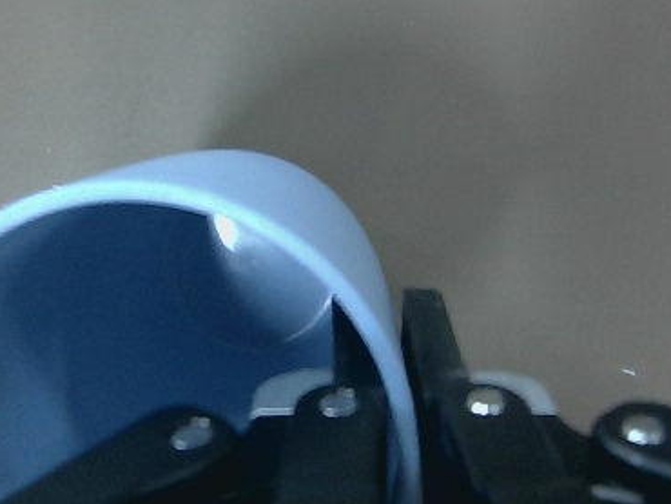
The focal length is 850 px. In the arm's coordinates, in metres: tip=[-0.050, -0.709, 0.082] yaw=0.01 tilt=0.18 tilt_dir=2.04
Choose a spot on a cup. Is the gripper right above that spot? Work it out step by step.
Cup: pixel (182, 278)
Going straight down, the gripper lands at: (389, 346)
Gap right in the image ≈ -0.058 m
Gap up in the image ≈ -0.001 m
Image right, in the arm's axes = (cos(yaw), sin(yaw)) = (cos(0.01), sin(0.01)) = (1.000, 0.010)
Image up, in the arm's axes = (-sin(yaw), cos(yaw)) = (-0.010, 1.000)
Move = gap right × image right + gap up × image up = -0.058 × (1.000, 0.010) + (-0.001) × (-0.010, 1.000) = (-0.058, -0.002) m
Goal = tip + move = (-0.050, -0.709) + (-0.058, -0.002) = (-0.108, -0.711) m
Distance to move = √((-0.058)² + (-0.002)²) = 0.058 m
Lined up (within 0.02 m)? 0.058 ≥ 0.02, so no
